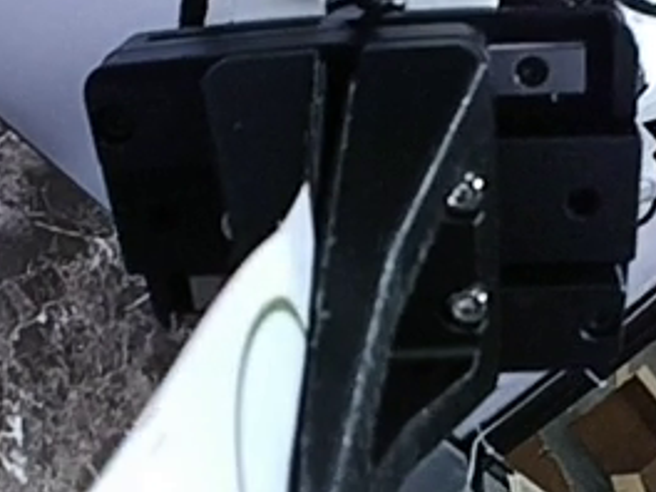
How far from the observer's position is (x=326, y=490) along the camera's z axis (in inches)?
3.44

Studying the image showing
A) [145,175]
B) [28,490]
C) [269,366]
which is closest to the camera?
[269,366]

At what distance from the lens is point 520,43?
0.146 m

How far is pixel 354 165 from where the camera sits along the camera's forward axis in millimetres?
114

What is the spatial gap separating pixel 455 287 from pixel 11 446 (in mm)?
363

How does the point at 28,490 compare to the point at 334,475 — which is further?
the point at 28,490

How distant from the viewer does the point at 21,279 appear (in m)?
0.528

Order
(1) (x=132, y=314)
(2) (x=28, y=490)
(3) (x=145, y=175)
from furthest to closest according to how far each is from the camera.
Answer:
1. (1) (x=132, y=314)
2. (2) (x=28, y=490)
3. (3) (x=145, y=175)

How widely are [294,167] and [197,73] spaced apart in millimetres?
36

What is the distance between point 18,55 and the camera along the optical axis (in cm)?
68.4

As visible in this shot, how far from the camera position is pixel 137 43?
0.161m

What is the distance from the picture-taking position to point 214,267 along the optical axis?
0.560 ft

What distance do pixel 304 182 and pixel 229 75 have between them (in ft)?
0.079

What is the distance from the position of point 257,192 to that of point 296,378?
0.114 ft

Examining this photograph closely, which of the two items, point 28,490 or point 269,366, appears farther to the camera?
point 28,490

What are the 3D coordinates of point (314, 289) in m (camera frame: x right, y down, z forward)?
(-0.002, 0.005, 0.102)

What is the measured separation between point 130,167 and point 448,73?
0.065 metres

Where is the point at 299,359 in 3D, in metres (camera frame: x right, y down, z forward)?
(-0.003, 0.013, 0.095)

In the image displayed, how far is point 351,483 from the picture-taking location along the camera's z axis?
93mm

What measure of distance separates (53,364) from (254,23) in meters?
0.392

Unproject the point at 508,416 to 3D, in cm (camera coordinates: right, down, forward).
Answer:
(17.6, 16.8, 81.6)

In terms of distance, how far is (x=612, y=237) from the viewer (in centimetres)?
15.8

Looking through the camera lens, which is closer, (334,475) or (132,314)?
(334,475)
